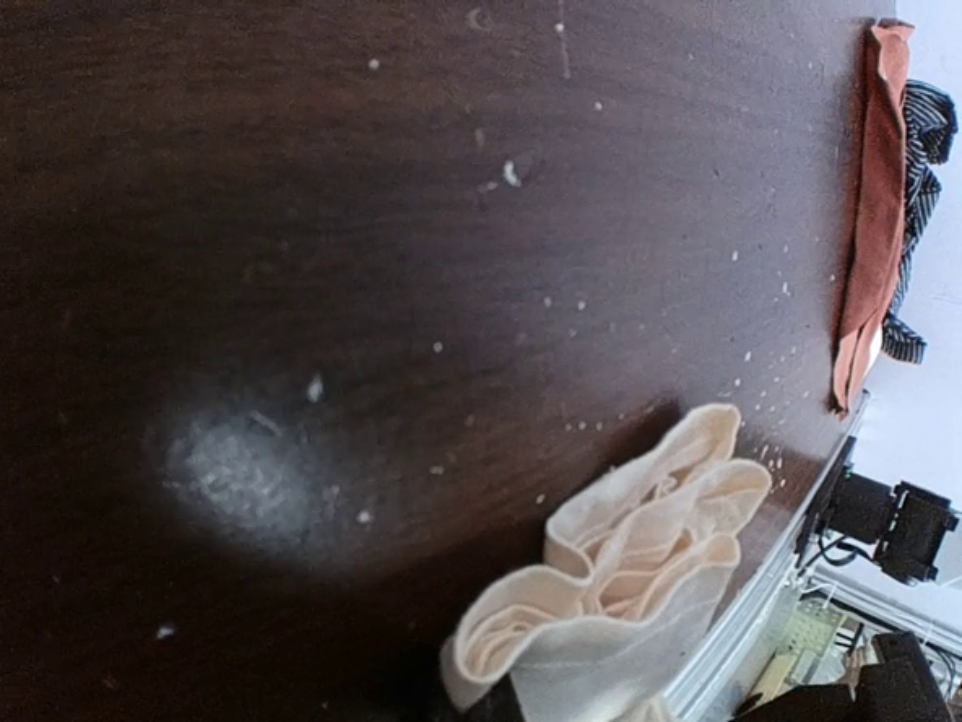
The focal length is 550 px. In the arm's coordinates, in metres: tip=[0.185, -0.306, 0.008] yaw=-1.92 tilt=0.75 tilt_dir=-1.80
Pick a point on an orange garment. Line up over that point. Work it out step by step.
Orange garment: pixel (881, 204)
Spot straight below the gripper: (446, 672)
Gap right in the picture ≈ 0.334 m
Gap up in the picture ≈ 0.107 m
Picture right, in the arm's axes = (cos(yaw), sin(yaw)) = (cos(-1.92), sin(-1.92)) = (-0.342, -0.940)
Picture up, in the arm's axes = (-sin(yaw), cos(yaw)) = (0.940, -0.342)
Move = gap right × picture right + gap up × picture up = 0.334 × (-0.342, -0.940) + 0.107 × (0.940, -0.342) = (-0.014, -0.351) m
Target = tip + move = (0.185, -0.306) + (-0.014, -0.351) = (0.171, -0.657) m
Distance to move = √((-0.014)² + (-0.351)²) = 0.351 m
Lined up already (within 0.02 m)? 0.351 ≥ 0.02, so no
